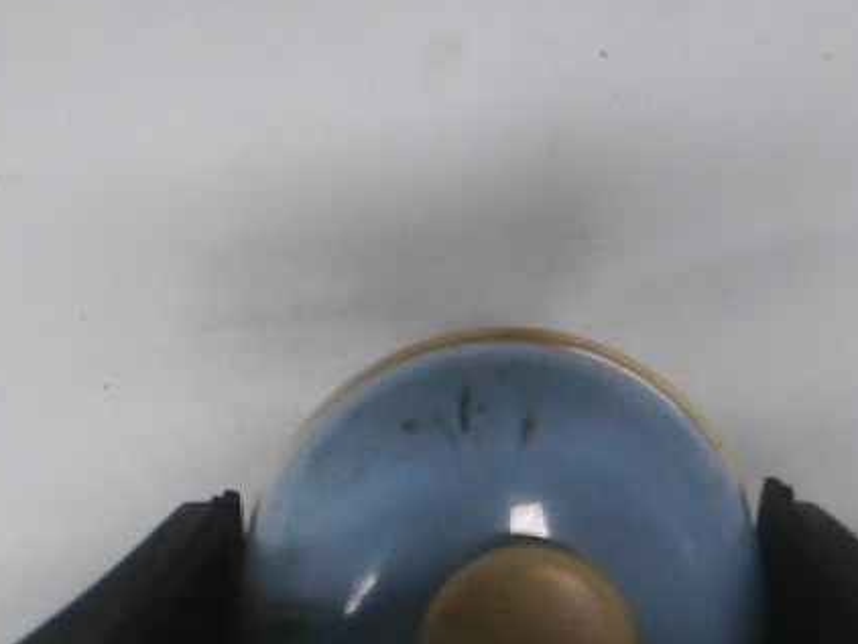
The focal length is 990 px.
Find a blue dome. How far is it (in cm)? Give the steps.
Location: (352, 508)
Edges: (242, 609), (761, 595)
Size in the image = sqrt((761 - 242)^2 + (609 - 595)^2) = 519 px
Physical size: about 5.2 cm
Depth = focal length * physical size / size in the image = 990 * 5.2 / 519 = 9.9 cm
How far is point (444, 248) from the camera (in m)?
0.184
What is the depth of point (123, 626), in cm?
8.6
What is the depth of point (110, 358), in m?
0.180
